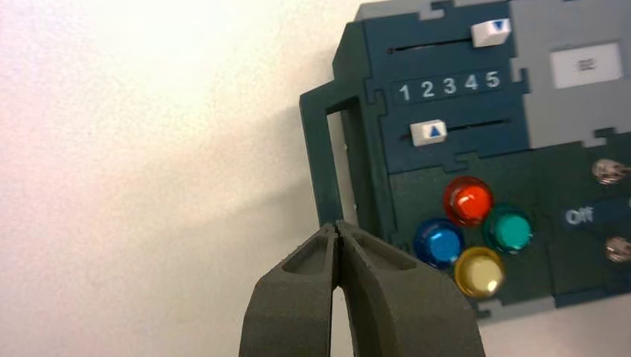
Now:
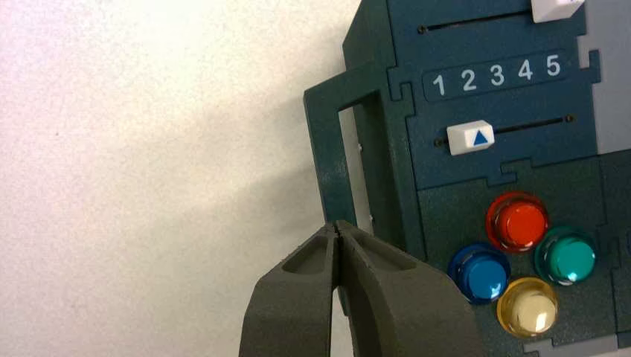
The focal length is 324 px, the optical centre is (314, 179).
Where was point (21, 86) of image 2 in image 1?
[64, 93]
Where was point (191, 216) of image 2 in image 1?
[201, 205]
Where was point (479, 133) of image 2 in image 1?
[434, 128]
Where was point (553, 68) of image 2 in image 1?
[493, 81]
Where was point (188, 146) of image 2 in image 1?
[201, 146]
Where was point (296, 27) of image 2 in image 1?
[294, 49]
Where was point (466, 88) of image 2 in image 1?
[425, 95]
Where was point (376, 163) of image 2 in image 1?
[358, 156]
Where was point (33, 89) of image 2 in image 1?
[73, 96]
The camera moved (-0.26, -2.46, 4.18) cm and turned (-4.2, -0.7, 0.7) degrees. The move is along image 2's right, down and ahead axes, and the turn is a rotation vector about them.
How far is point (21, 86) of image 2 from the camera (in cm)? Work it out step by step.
Same point in image 1: (64, 93)
Lens distortion: small
With the camera's turn undone = (64, 93) rotated by (4.2, 0.7, -0.7) degrees = (64, 71)
Parallax in x = 64 - 21 = 43 px
Pixels from centre = 64 - 314 = -250 px
Depth = (focal length * move right - pixels from centre * move ahead) / parallax = (324 * (-0.26) - (-250) * 4.18) / 43 = (-84.24 - (-1045)) / 43 = 960.76 / 43 = 22.3 cm
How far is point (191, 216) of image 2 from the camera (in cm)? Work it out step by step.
Same point in image 1: (201, 205)
Lens distortion: small
With the camera's turn undone = (201, 205) rotated by (4.2, 0.7, -0.7) degrees = (206, 182)
Parallax in y = 182 - 216 = -34 px
Pixels from centre = 182 - 179 = 3 px
Depth = (focal length * move down - pixels from centre * move ahead) / parallax = (324 * (-2.46) - 3 * 4.18) / (-34) = (-797.04 - 12.54) / (-34) = -809.58 / (-34) = 23.8 cm
